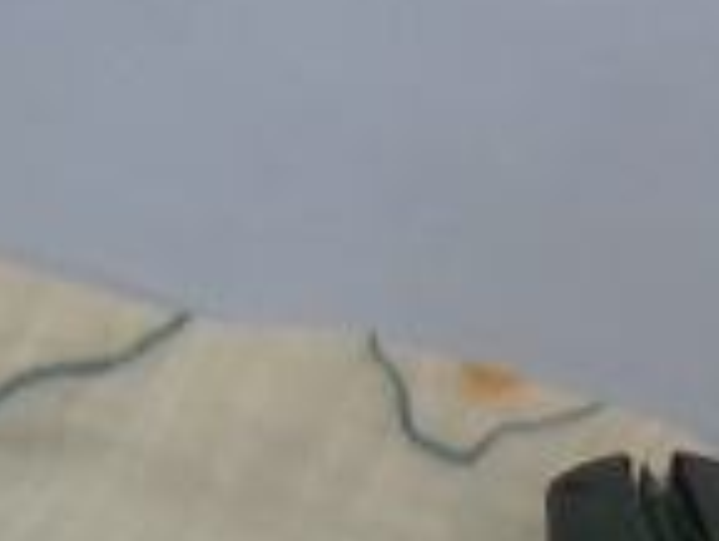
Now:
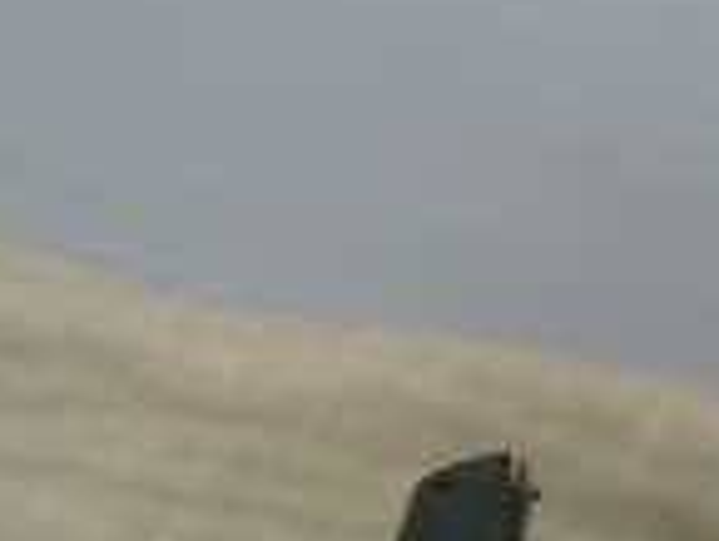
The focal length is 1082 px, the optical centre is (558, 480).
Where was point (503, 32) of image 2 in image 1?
[212, 425]
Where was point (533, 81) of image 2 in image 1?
[252, 523]
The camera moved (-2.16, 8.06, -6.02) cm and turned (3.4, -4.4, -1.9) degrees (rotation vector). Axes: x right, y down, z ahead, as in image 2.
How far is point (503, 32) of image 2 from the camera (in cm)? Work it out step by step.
In image 1: (212, 425)
Lens distortion: small
With the camera's turn undone = (212, 425) rotated by (-3.4, 4.4, 1.9) degrees = (303, 480)
Parallax in y = 480 - 32 = 448 px
Pixels from centre = 480 - 480 = 0 px
Depth = (focal length × move down - pixels from centre × move ahead) / parallax = (1082 × 8.06 - 0 × (-6.02)) / 448 = (8720.92 - 0) / 448 = 8720.92 / 448 = 19.5 cm
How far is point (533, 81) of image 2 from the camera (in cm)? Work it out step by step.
In image 1: (252, 523)
Lens distortion: small
With the camera's turn undone = (252, 523) rotated by (-3.4, 4.4, 1.9) degrees = (337, 577)
Parallax in y = 577 - 81 = 496 px
Pixels from centre = 577 - 480 = 97 px
Depth = (focal length × move down - pixels from centre × move ahead) / parallax = (1082 × 8.06 - 97 × (-6.02)) / 496 = (8720.92 - (-583.94)) / 496 = 9304.86 / 496 = 18.8 cm
